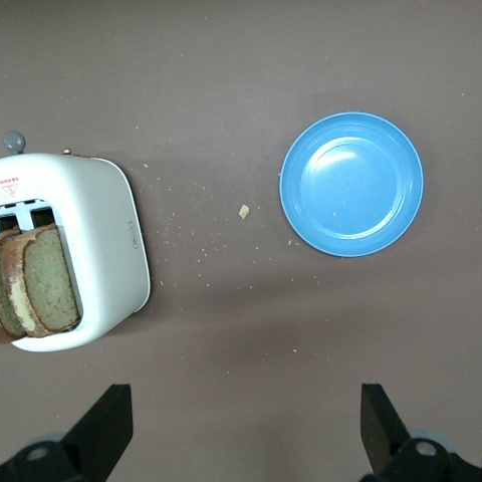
jaw tips to the toaster located at x=99, y=236 forward along the gripper's axis	11.2 inches
end effector to the blue plate located at x=351, y=183 axial	15.8 inches
sideways alignment to the blue plate located at x=351, y=183	4.8 inches to the right
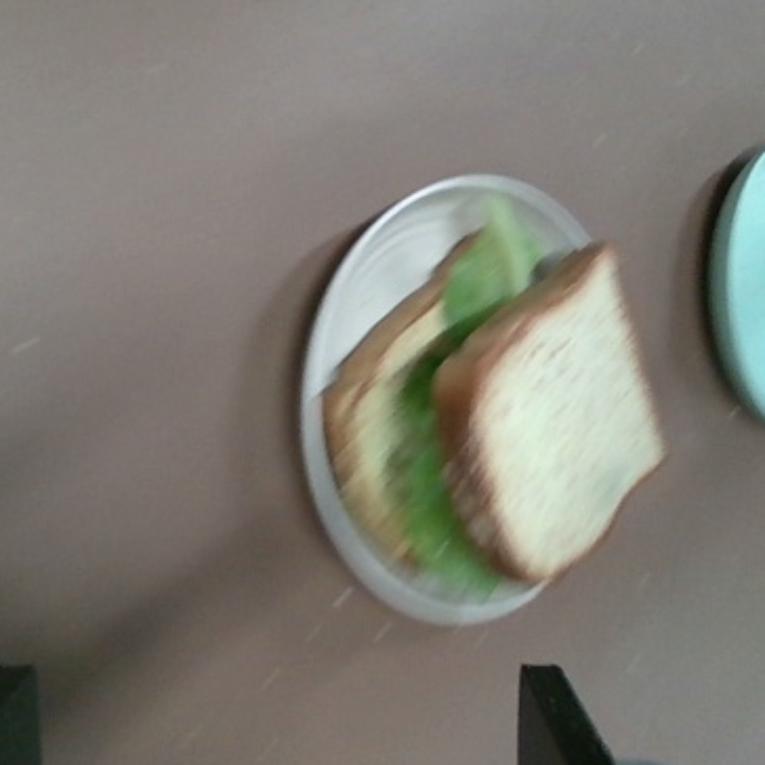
jaw tips to the beige plate located at x=337, y=314 forward along the gripper's axis	7.2 inches
end effector to the sandwich located at x=545, y=419 axial	6.5 inches
sideways alignment to the sandwich located at x=545, y=419	3.7 inches to the right
